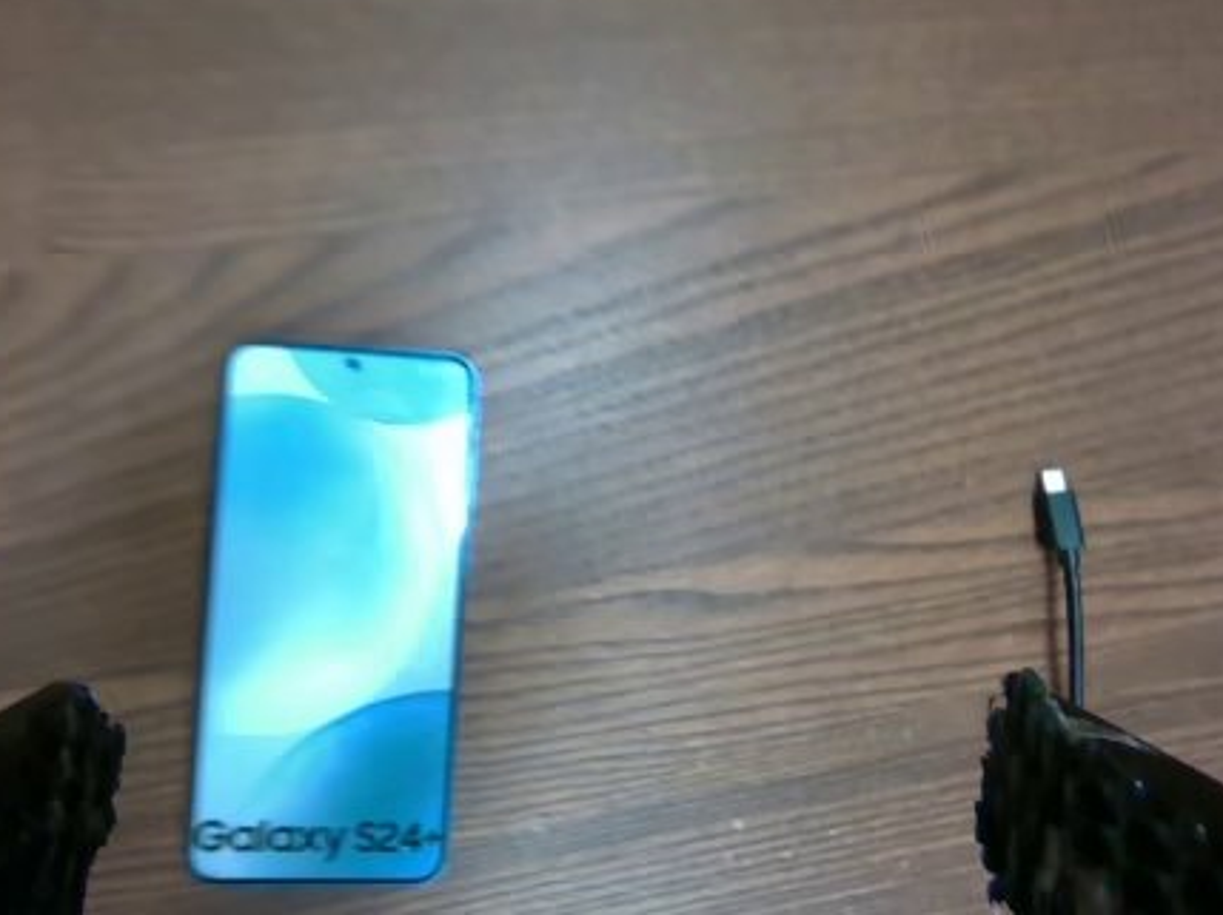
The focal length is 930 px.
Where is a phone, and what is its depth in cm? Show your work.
Location: (349, 420)
Endpoints: (206, 608), (459, 627)
Apparent span = sqrt((459 - 206)^2 + (627 - 608)^2) = 254 px
Real span: about 7.3 cm
Depth = focal length * real span / apparent span = 930 * 7.3 / 254 = 26.7 cm
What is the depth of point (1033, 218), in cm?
32.8
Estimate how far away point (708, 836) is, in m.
0.297
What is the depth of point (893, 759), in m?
0.308
